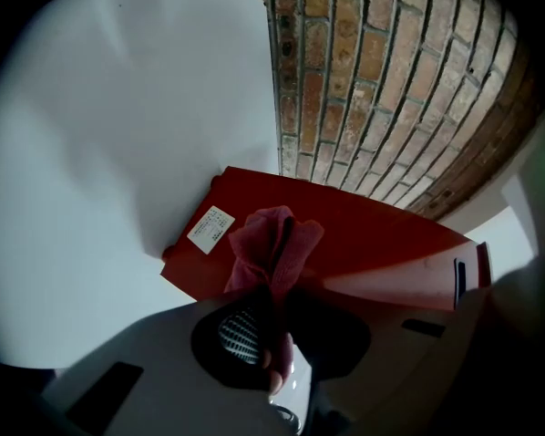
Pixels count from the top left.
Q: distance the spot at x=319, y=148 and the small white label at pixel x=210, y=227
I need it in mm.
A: 385
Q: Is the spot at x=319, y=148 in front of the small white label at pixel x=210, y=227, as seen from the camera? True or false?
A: false
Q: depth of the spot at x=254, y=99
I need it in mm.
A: 226
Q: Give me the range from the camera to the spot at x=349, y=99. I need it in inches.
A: 9.1
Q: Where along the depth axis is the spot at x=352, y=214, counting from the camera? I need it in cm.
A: 14.8
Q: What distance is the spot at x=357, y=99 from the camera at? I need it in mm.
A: 223
